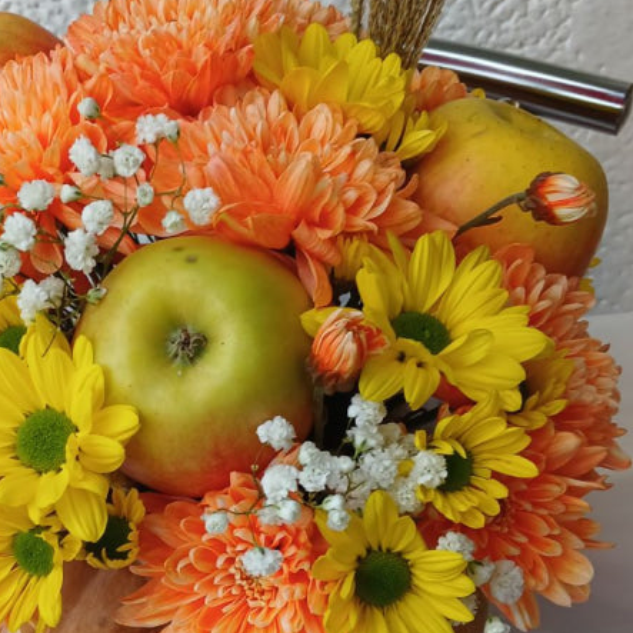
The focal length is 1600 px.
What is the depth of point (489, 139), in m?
0.535
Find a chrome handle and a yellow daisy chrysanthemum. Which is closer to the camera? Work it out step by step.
Chrome handle: pixel (537, 85), depth ≈ 61.6 cm
Yellow daisy chrysanthemum: pixel (33, 430), depth ≈ 48.3 cm
Depths: 48.3 < 61.6
Answer: yellow daisy chrysanthemum
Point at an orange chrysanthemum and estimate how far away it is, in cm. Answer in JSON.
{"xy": [556, 445], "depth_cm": 51.2}
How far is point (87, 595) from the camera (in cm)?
54.8
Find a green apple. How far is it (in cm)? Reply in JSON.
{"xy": [200, 359], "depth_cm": 48.2}
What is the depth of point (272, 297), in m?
0.485
